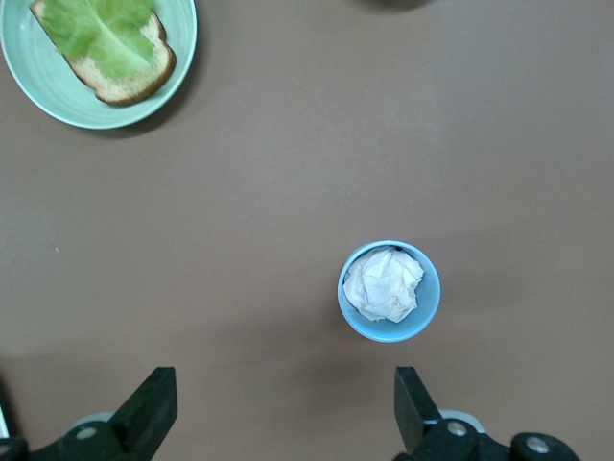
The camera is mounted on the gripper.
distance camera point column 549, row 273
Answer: roughly 37.9 cm
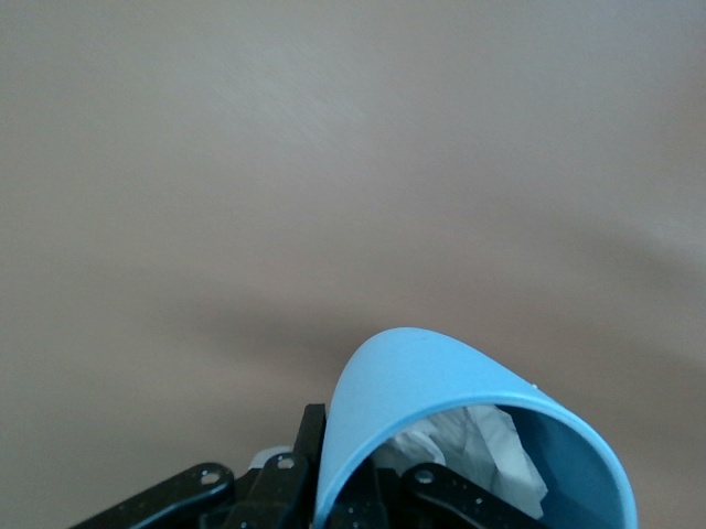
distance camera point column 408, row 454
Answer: roughly 13.0 cm
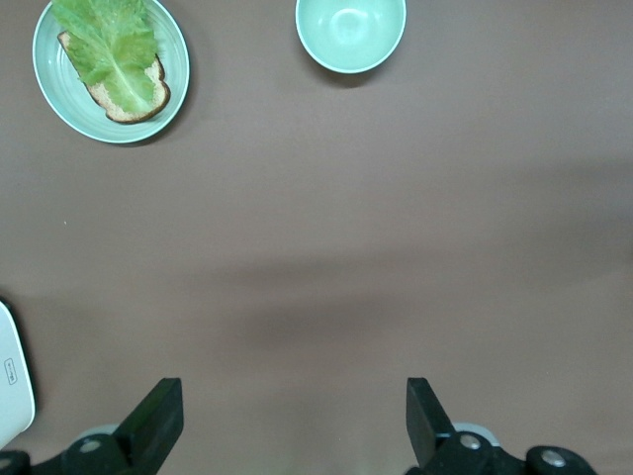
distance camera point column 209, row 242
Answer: roughly 56.5 cm
